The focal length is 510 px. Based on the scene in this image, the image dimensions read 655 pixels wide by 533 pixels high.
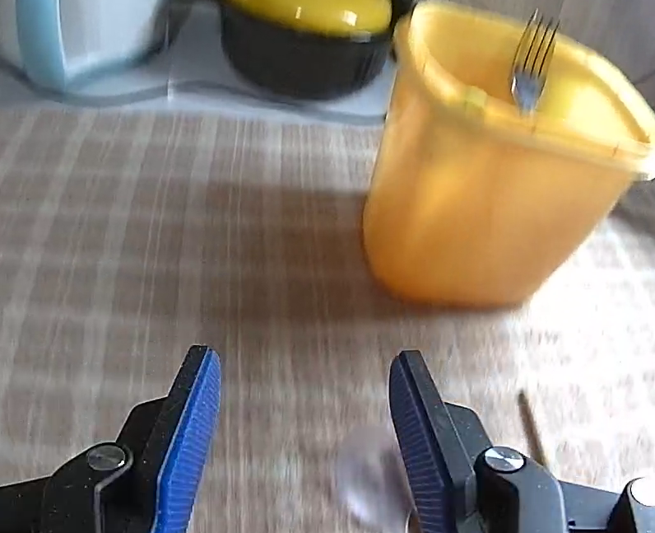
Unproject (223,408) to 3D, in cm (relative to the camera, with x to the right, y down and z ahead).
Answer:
(-4.9, 6.8, 23.4)

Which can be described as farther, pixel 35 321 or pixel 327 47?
pixel 327 47

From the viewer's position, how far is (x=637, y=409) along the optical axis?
0.278m

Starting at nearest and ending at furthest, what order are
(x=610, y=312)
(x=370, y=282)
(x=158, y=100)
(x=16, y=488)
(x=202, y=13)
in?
(x=16, y=488) < (x=370, y=282) < (x=610, y=312) < (x=158, y=100) < (x=202, y=13)

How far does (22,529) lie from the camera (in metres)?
0.062

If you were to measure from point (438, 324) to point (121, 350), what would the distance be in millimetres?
177

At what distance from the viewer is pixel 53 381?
220 mm

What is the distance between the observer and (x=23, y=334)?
0.754ft

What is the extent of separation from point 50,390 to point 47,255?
0.282 feet

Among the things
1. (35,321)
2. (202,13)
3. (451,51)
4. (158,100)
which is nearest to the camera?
(35,321)

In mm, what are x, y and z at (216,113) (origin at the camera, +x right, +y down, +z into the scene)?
(-85, -118, 374)

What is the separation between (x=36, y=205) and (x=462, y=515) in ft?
1.000

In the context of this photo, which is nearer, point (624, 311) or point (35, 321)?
point (35, 321)

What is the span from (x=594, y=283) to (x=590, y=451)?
0.448 feet

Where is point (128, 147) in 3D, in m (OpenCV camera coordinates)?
(-0.140, -0.083, 0.331)

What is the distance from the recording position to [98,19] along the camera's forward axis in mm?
331

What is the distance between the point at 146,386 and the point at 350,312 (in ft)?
0.388

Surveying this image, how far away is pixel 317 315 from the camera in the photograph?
0.916ft

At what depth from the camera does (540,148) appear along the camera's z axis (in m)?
0.193

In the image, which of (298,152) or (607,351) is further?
(298,152)

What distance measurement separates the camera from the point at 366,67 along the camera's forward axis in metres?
0.391

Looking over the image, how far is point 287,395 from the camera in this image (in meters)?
0.246

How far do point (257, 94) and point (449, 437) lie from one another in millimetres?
366
